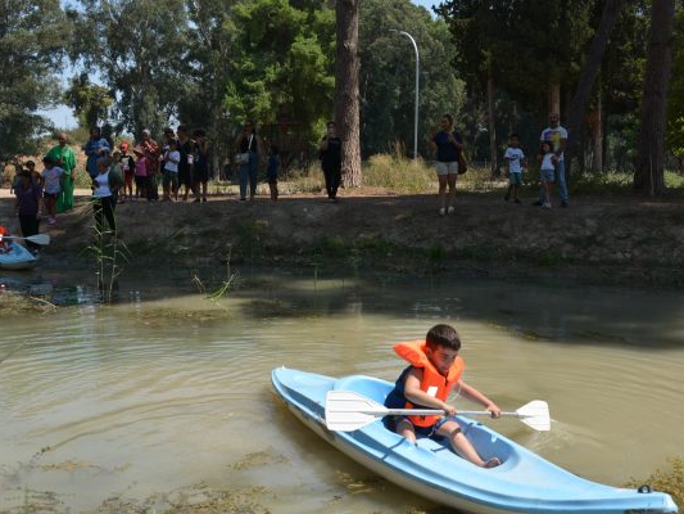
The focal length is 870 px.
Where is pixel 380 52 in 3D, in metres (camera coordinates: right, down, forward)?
(2.37, -12.66, 53.64)

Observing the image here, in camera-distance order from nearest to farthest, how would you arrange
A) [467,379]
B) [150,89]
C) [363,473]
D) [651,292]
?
1. [363,473]
2. [467,379]
3. [651,292]
4. [150,89]

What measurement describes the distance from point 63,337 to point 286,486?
17.3 ft

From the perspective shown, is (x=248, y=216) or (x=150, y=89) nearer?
(x=248, y=216)

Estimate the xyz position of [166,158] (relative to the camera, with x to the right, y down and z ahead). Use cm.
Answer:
(-378, -211, 1854)

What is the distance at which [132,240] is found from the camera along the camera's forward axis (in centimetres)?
1700

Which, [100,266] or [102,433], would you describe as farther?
[100,266]

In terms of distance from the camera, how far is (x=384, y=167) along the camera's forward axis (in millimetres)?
23301

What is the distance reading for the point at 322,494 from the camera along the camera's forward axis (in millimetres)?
5596

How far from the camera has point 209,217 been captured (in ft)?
57.1

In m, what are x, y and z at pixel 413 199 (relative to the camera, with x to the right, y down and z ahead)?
(1.57, -1.25, 18.95)

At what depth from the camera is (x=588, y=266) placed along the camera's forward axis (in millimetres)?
14566

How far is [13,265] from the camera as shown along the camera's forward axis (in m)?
15.4

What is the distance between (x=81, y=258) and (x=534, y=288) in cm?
858

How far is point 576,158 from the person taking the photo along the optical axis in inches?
1533

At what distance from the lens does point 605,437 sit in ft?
21.9

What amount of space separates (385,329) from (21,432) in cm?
497

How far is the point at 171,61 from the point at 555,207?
132 feet

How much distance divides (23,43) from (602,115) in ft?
100

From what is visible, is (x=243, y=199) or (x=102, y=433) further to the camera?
(x=243, y=199)

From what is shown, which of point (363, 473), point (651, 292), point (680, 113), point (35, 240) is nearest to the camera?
point (363, 473)

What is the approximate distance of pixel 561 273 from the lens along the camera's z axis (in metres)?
14.5

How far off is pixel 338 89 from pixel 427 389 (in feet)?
51.7
